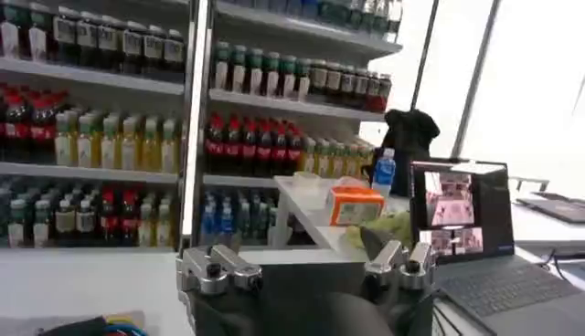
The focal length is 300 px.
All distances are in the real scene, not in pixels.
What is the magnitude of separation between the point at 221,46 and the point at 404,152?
84.6 cm

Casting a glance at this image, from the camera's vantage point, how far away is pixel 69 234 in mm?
1188

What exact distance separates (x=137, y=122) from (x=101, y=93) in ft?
1.194

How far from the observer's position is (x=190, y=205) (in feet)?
3.944

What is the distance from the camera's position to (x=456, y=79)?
231.4cm

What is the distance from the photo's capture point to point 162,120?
1.292 metres

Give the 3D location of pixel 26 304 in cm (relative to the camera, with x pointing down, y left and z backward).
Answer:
(17.3, 35.7, -39.6)

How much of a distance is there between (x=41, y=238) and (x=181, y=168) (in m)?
0.593

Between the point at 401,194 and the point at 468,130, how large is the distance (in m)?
1.682

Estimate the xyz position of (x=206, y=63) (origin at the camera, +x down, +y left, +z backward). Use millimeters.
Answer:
(-392, 320, -1073)

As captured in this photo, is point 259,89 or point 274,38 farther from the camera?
point 274,38

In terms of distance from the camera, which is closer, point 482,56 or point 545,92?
point 482,56

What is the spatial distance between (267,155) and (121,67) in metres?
0.671

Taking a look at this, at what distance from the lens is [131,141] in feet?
3.880

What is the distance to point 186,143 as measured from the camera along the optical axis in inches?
43.22

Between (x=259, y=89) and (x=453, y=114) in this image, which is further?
(x=453, y=114)

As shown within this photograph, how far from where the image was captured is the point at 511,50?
243.6cm

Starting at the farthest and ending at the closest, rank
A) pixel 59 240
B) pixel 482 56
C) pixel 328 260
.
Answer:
pixel 482 56 > pixel 59 240 > pixel 328 260

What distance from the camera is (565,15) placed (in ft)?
8.216

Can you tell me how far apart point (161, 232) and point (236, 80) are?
71.8cm

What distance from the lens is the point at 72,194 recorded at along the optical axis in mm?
1234

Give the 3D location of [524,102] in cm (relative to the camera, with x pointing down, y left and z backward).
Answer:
(-62.0, -199.4, -261.6)

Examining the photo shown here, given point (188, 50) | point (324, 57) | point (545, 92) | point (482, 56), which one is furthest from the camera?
point (545, 92)
